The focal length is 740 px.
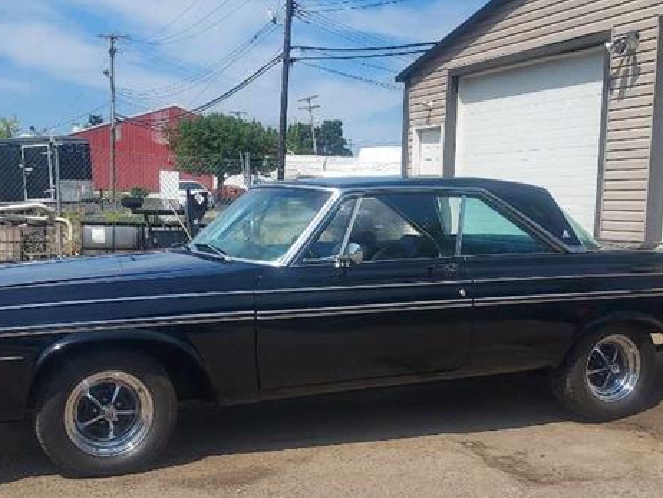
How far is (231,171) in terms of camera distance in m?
43.4

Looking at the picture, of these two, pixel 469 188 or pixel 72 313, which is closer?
pixel 72 313

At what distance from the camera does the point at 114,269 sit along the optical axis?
4244mm

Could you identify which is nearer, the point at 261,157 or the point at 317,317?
the point at 317,317

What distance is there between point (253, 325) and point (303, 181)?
130 cm

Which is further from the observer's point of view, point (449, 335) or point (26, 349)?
point (449, 335)

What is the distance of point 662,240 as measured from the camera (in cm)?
845

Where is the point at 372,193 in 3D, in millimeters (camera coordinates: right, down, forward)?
(253, -346, 4567)

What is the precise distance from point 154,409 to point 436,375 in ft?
5.57

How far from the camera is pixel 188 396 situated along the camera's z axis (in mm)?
4084

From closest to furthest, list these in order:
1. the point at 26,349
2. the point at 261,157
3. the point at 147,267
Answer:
the point at 26,349 < the point at 147,267 < the point at 261,157

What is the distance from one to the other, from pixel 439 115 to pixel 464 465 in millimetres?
8628

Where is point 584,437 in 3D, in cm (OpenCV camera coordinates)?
(160, 118, 470)

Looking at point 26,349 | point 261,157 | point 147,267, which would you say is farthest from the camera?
point 261,157

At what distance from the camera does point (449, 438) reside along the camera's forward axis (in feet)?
15.1

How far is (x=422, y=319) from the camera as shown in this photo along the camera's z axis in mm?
4396

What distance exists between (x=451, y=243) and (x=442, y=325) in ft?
1.77

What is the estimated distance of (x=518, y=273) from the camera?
468cm

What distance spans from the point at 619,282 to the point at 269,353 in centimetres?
240

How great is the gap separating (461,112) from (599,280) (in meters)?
7.25

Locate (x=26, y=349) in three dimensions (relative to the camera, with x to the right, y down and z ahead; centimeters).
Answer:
(-149, 49, 364)

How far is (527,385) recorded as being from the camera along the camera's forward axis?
19.1 ft

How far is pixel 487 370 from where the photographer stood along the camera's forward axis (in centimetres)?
468
